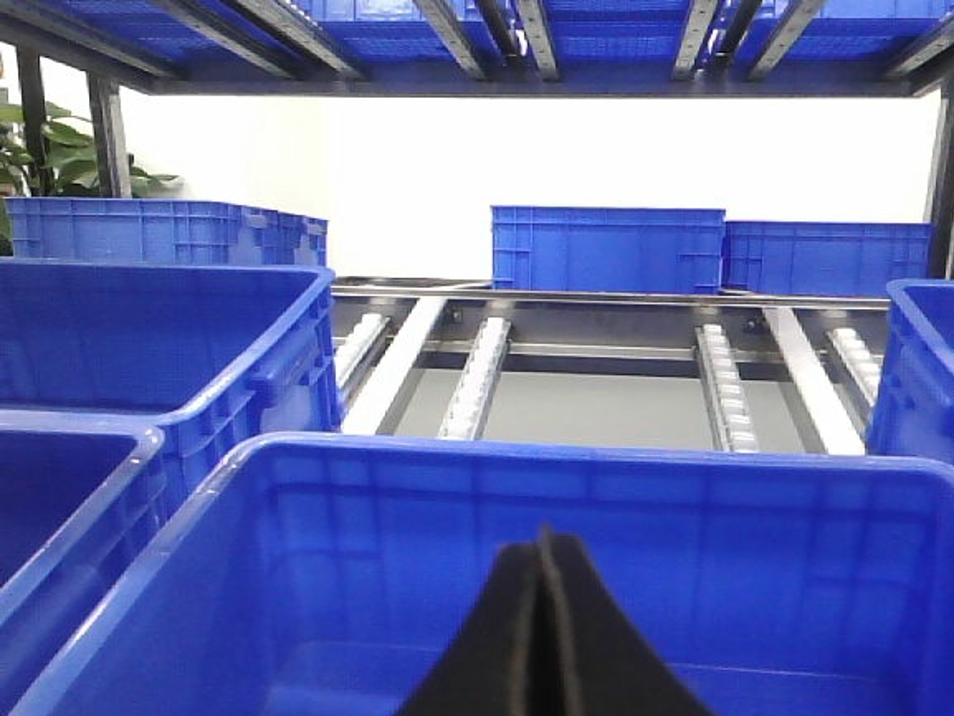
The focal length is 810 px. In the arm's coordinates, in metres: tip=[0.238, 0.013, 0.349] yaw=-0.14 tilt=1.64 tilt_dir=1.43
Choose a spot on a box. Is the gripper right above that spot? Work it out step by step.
Box: pixel (744, 564)
Spot straight below the gripper: below the image
Offset right in the image: about 0.113 m
Offset up in the image: about 0.333 m
Image right, in the arm's axes = (cos(yaw), sin(yaw)) = (cos(-0.14), sin(-0.14)) = (0.990, -0.140)
Image up, in the arm's axes = (-sin(yaw), cos(yaw)) = (0.140, 0.990)
Move = offset right * image right + offset up * image up = 0.113 * (0.990, -0.140) + 0.333 * (0.140, 0.990) = (0.158, 0.314) m
Target = tip + move = (0.238, 0.013) + (0.158, 0.314) = (0.396, 0.327) m
Length of the move = sqrt(0.158^2 + 0.314^2) = 0.352 m
Lined up (within 0.02 m)? 0.352 >= 0.02, so no
